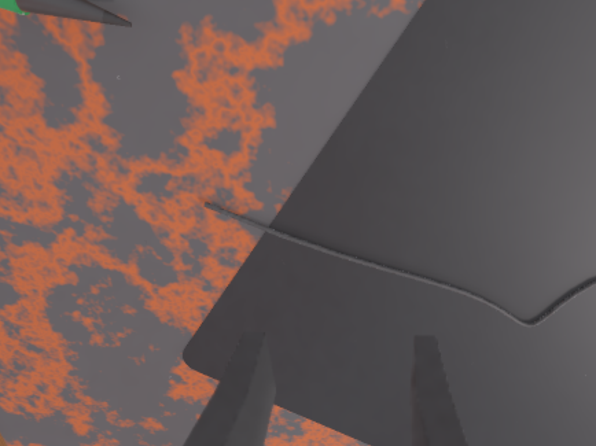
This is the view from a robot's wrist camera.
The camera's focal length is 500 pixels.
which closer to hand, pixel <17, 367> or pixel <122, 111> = pixel <122, 111>
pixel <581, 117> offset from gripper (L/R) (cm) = 10.6 right
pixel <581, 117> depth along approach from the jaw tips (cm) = 16.5
